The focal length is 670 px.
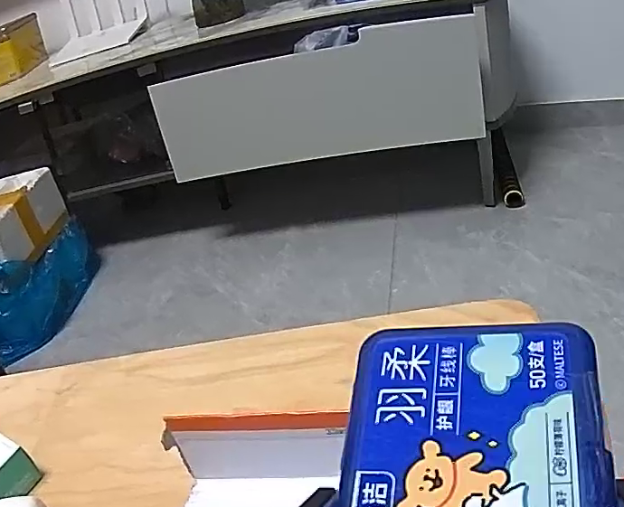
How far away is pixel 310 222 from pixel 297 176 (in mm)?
228

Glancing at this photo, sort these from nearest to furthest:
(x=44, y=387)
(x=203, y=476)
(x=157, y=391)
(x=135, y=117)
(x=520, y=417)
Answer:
(x=520, y=417), (x=203, y=476), (x=157, y=391), (x=44, y=387), (x=135, y=117)

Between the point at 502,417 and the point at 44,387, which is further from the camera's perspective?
the point at 44,387

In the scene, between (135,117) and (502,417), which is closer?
(502,417)

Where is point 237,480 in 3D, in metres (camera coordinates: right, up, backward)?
(-0.045, -0.125, -0.364)

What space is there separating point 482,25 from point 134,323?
0.84m

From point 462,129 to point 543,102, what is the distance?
0.50 meters

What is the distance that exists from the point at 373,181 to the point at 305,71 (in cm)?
43.0

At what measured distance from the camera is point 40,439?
0.45 m

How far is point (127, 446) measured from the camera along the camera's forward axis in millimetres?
417

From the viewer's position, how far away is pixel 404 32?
3.569 ft

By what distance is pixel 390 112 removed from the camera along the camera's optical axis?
3.850 ft

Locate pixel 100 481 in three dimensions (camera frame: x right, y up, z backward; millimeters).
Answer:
(-139, -137, -396)

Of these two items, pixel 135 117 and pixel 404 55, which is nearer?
pixel 404 55

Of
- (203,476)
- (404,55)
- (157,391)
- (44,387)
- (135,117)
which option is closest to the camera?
(203,476)

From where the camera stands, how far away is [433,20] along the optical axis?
1.07m

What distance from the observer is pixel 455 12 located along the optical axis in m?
1.13

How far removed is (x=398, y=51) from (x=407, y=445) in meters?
1.06

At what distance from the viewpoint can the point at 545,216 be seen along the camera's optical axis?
1.26 meters

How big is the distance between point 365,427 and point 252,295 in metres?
1.12

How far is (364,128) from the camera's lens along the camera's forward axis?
1.20 m

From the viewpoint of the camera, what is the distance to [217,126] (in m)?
1.23

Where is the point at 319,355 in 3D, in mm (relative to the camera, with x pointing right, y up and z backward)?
(5, -67, -446)
